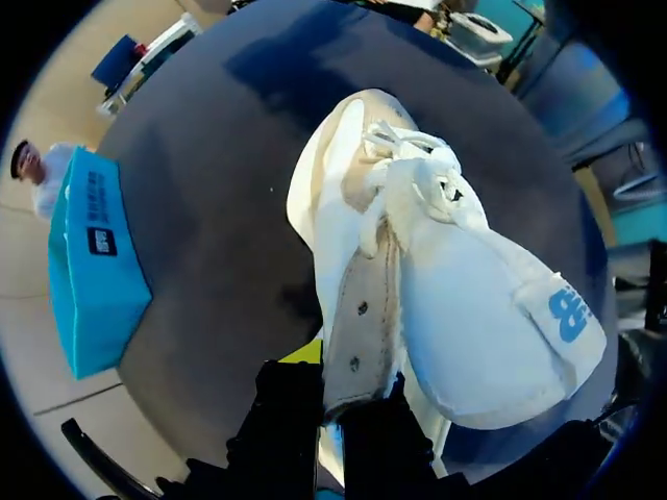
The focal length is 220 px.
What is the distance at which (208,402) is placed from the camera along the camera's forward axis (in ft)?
0.754

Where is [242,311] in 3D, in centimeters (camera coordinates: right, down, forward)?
(-9.9, 6.3, 22.6)

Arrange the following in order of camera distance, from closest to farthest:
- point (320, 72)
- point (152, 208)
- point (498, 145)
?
point (498, 145)
point (320, 72)
point (152, 208)

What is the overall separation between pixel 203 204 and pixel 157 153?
0.601 feet

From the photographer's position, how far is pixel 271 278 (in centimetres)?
22.2

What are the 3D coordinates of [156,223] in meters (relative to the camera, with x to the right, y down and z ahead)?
(-0.263, -0.048, 0.253)

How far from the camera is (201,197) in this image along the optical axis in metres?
0.241

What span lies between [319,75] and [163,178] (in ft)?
0.921

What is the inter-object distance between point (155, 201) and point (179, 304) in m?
0.167

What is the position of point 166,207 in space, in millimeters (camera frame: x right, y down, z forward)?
(-242, -69, 251)

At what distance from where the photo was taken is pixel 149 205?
0.258m

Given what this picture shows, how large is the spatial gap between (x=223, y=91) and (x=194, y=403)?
0.500 m

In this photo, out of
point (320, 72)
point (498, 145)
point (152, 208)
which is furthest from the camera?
point (152, 208)

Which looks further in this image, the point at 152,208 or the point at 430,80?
the point at 152,208

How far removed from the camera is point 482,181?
0.195 m

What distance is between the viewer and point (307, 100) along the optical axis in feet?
0.752

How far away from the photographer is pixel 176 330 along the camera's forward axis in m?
0.240

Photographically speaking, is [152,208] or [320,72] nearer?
[320,72]

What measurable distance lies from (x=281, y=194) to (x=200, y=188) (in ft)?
0.399

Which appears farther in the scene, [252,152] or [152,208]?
[152,208]

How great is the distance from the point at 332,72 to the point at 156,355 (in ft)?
1.666

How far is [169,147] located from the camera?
260mm

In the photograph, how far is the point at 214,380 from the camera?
229 mm
